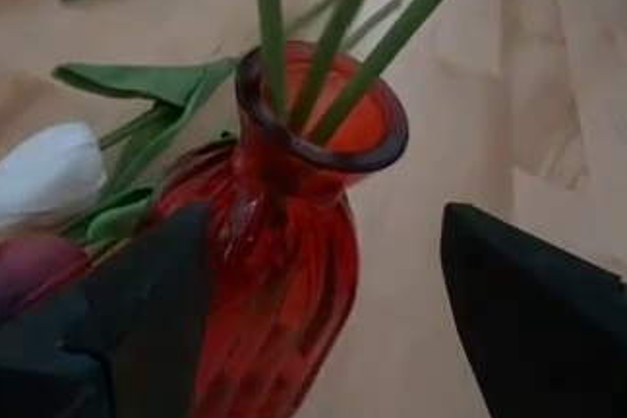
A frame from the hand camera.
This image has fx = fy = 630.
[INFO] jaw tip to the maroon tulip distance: 9.8 cm
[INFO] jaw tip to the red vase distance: 2.4 cm
